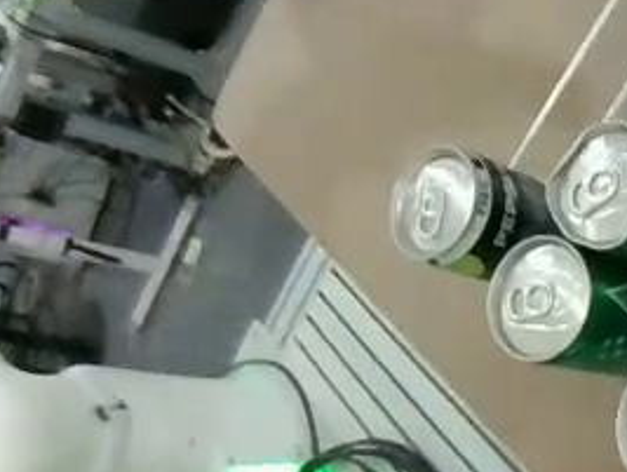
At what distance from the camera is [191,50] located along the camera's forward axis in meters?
2.609

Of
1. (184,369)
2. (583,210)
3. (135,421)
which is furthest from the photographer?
(184,369)

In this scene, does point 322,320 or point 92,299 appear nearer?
point 322,320

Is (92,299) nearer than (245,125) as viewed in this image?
No

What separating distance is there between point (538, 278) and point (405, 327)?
0.261 m

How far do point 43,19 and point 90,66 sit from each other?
448 mm

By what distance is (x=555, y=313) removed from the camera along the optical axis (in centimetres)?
32.4

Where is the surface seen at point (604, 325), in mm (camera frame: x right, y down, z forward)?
(113, 34, 318)

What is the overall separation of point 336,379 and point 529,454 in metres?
0.383

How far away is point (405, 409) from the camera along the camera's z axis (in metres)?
0.773

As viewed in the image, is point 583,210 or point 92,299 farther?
point 92,299

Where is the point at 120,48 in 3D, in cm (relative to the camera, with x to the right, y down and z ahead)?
(-55.9, -53.4, 237.4)

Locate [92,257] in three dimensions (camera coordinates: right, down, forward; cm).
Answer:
(-68.6, 5.5, 259.7)

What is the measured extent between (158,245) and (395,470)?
218.3 centimetres

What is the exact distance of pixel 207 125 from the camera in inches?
101.18

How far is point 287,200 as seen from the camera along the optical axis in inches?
29.11

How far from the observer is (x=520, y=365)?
1.654 feet

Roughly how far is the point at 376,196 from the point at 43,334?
2.866 metres

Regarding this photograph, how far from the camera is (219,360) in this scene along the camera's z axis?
2410 millimetres

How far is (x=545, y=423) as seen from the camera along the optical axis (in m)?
0.479

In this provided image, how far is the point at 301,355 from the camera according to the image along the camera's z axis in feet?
2.964

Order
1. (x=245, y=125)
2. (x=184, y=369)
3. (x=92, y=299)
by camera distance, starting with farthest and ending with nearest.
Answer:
1. (x=92, y=299)
2. (x=184, y=369)
3. (x=245, y=125)

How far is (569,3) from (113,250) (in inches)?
87.94
